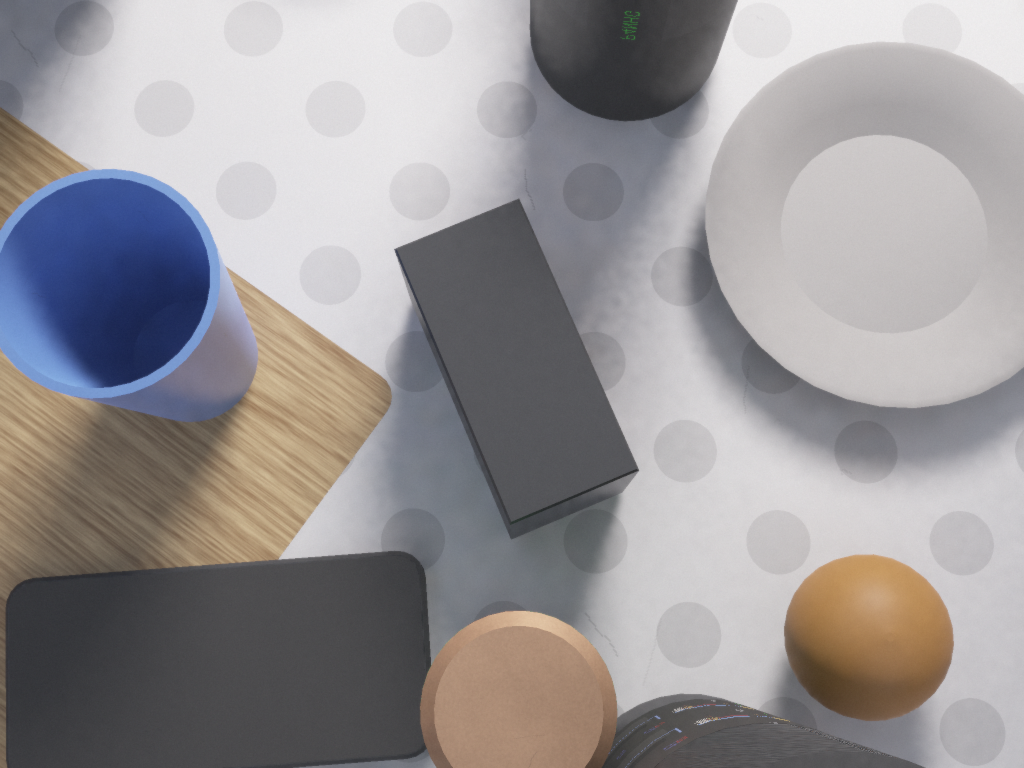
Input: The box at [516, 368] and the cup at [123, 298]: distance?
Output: About 15.2 centimeters.
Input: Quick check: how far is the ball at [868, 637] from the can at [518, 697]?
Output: About 13.9 centimeters.
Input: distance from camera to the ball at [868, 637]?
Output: About 42.8 centimeters.
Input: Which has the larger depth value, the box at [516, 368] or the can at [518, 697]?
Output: The box.
